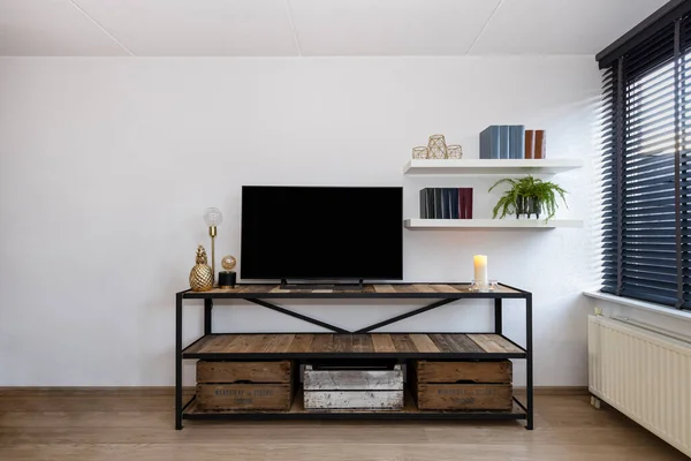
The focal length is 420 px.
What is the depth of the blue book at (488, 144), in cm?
242.8
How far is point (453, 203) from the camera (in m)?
2.438
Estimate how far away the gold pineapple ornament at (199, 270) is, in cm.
229.9
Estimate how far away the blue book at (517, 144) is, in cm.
242.2
